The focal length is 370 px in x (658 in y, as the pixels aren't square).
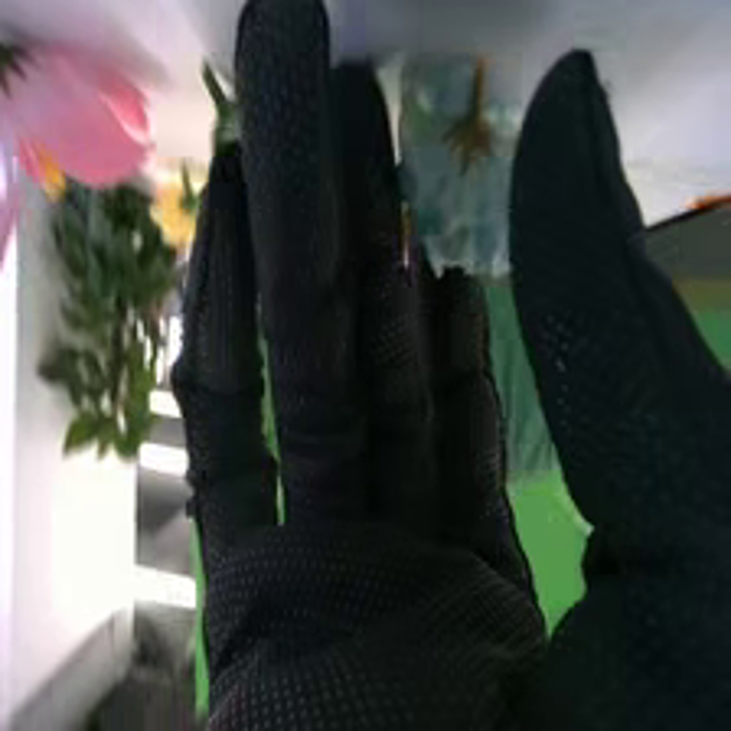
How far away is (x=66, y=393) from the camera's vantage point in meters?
2.29

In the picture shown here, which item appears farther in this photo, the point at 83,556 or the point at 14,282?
the point at 83,556

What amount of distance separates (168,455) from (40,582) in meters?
0.97

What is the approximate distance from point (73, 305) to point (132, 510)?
44.91 inches

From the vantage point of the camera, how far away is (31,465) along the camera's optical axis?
2119 millimetres

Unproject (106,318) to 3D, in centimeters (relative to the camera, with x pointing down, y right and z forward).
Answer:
(-15.7, -162.9, 226.7)

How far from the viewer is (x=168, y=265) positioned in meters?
2.38

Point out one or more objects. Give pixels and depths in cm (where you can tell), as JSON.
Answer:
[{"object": "pink bloom", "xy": [89, 122]}, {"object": "bushy green sprig", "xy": [106, 311], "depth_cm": 225.2}, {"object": "pale blue bloom", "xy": [458, 155]}]

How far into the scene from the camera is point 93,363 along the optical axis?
2.32 meters

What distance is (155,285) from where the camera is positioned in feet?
7.77

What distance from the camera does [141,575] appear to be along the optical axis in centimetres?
301.7

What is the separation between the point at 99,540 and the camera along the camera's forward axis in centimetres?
264.9

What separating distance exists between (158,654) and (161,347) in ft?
4.89

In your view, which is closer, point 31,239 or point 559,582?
point 559,582

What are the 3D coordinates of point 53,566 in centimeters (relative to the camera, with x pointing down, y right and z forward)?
(72.2, -198.8, 230.8)

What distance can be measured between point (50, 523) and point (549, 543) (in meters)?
2.79

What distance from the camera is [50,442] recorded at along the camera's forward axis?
7.268 feet

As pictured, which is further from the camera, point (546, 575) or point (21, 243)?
point (21, 243)
